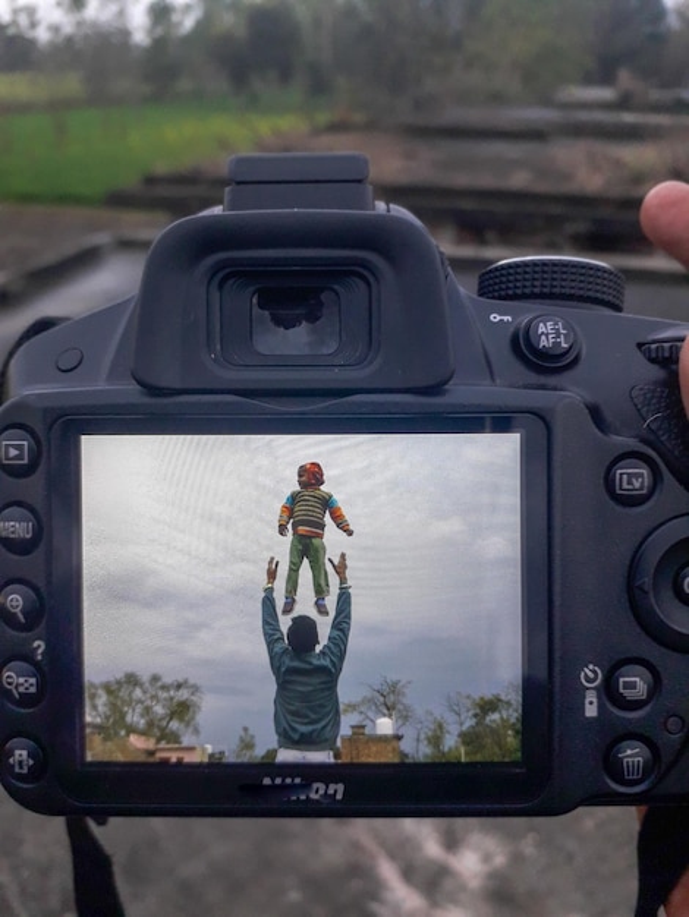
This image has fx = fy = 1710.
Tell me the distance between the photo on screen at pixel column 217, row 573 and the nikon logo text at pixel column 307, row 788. 3.4 cm
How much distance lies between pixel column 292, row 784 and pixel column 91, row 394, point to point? 6.2 cm
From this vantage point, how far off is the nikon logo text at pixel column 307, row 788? 24.3 cm
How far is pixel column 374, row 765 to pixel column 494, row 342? 6.3 cm
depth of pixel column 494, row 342 24.4 cm
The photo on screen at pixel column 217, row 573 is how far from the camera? 23.9 cm
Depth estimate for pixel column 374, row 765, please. 24.3 cm
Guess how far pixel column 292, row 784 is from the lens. 24.3 cm
